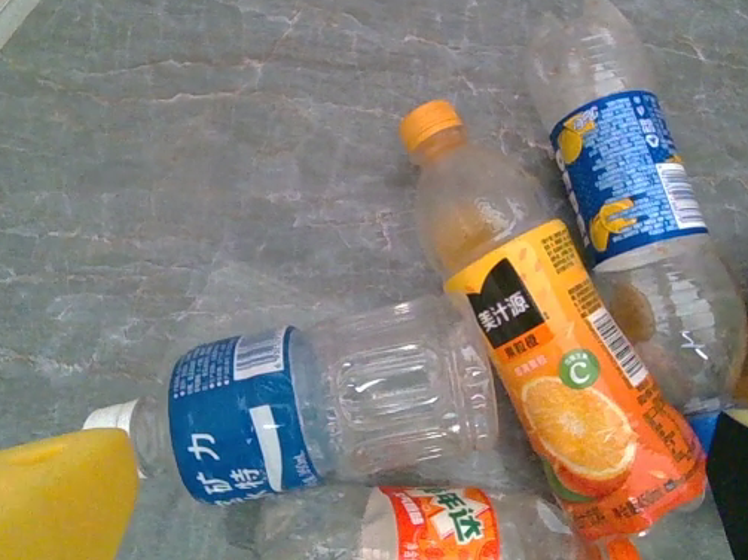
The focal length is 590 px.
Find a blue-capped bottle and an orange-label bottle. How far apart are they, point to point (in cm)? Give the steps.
Blue-capped bottle: at (668, 290), depth ~ 26.4 cm
Orange-label bottle: at (622, 458), depth ~ 22.6 cm
Difference across the image ~ 7.0 cm
Depth difference = 26.4 - 22.6 = 3.8 cm
Total distance = sqrt(difference across the image**2 + depth difference**2) = sqrt(7.0**2 + 3.8**2) = 8.0 cm
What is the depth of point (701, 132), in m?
0.362
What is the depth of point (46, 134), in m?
0.295
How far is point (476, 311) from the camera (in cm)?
25.5
